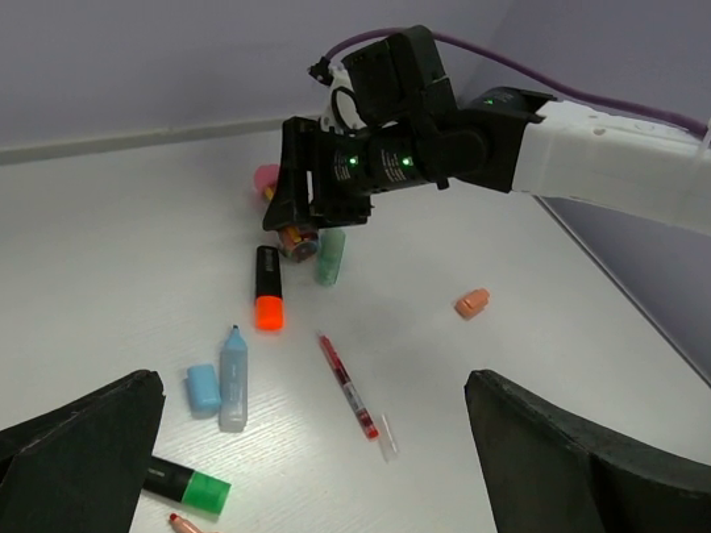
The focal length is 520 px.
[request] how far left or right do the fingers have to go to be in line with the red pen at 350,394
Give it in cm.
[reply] Right 2.4 cm
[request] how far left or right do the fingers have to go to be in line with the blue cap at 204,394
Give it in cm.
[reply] Left 10.3 cm
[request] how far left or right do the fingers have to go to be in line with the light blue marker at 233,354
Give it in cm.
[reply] Left 8.5 cm
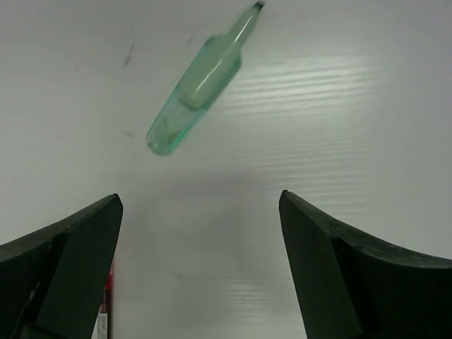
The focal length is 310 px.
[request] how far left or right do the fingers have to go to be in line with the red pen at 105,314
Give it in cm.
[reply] Left 7.0 cm
